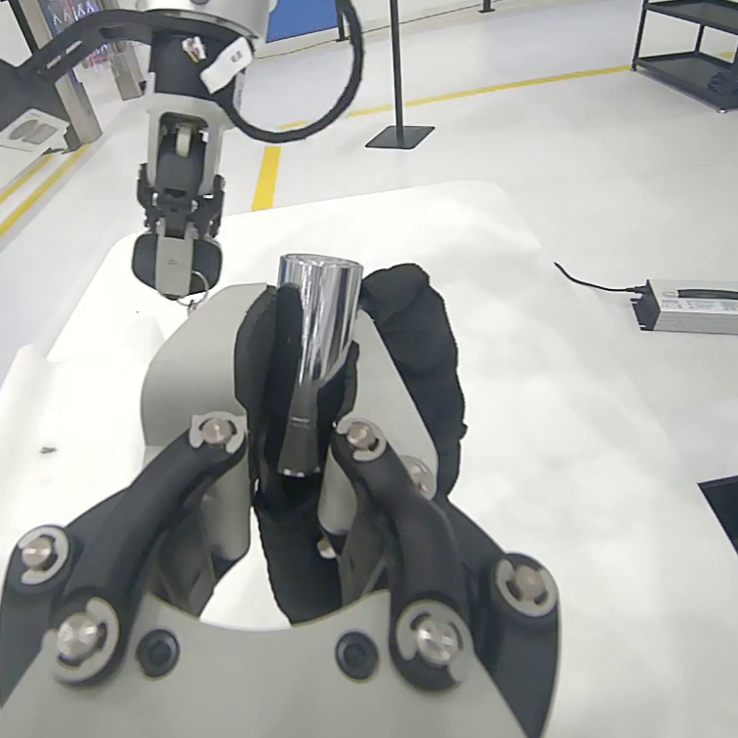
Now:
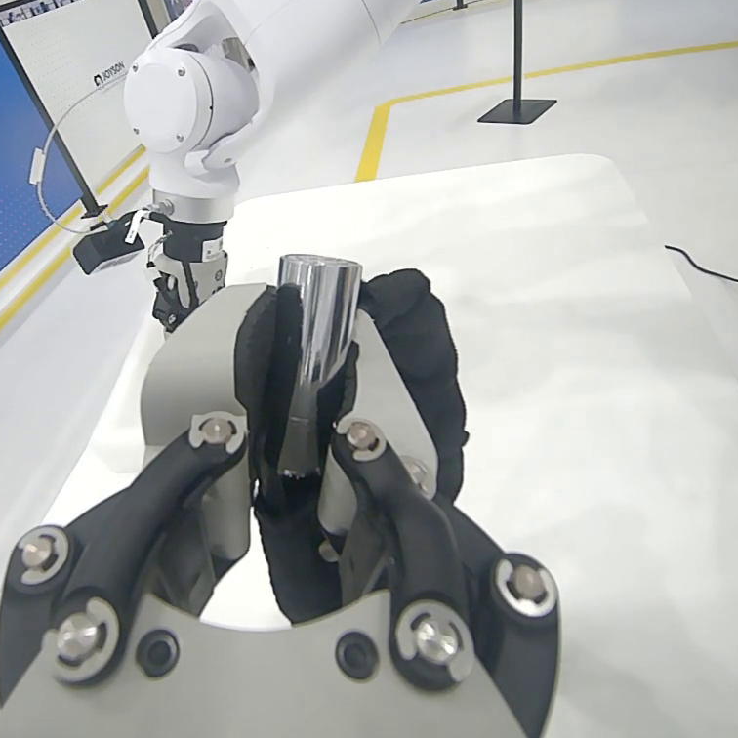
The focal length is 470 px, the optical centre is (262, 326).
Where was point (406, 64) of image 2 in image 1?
[296, 92]
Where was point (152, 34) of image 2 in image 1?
[33, 52]
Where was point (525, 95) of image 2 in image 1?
[406, 122]
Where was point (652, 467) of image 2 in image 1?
[588, 527]
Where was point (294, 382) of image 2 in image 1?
moved
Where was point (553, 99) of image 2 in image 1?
[431, 125]
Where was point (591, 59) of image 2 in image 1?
[461, 88]
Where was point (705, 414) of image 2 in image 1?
[631, 458]
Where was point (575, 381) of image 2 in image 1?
[495, 429]
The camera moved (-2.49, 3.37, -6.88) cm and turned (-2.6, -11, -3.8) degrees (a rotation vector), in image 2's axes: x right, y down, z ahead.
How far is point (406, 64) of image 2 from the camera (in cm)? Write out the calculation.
Match in image 1: (296, 92)
Lens distortion: small
Without the rotation = (296, 92) rotated by (2.6, 11, 3.8) degrees = (409, 61)
Shift in x = 409 - 406 = 3 px, too small to triangulate
Depth ≈ 342.6 cm
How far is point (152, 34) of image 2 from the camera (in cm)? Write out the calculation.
Match in image 1: (33, 52)
Lens distortion: too large to triangulate
Depth ≈ 353.5 cm
